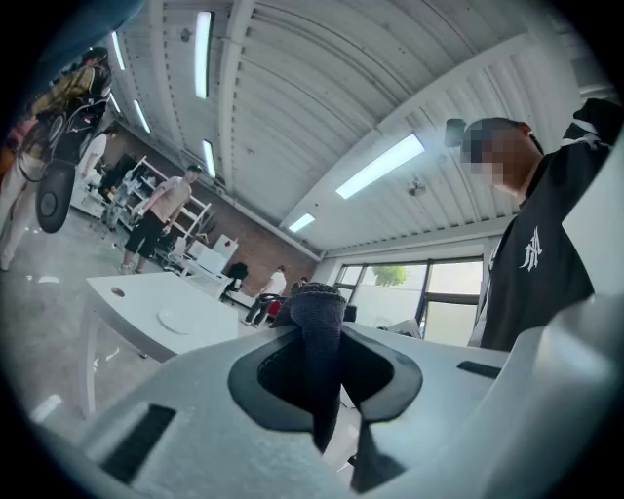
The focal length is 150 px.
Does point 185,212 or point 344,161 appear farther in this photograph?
point 185,212

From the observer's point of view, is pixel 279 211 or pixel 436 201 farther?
pixel 279 211

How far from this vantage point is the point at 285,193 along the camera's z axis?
3.18m

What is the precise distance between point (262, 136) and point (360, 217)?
87.65 inches

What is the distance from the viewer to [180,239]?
2651 mm

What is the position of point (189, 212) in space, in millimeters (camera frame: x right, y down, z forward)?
(-3282, -935, 3041)

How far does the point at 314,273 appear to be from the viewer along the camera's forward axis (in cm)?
506.7

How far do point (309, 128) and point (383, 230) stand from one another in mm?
2164

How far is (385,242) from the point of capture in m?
2.92

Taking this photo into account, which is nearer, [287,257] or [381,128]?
[381,128]

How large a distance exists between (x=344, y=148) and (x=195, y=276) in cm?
268.3

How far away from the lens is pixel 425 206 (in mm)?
1771

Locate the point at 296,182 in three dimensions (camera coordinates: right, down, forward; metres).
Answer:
(-0.397, -1.277, 2.672)

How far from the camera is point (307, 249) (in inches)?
194.85

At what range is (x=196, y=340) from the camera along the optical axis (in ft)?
1.32

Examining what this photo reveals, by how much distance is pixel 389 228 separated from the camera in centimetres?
259.5

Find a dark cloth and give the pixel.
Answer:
(319, 327)

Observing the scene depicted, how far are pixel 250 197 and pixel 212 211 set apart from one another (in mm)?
1239
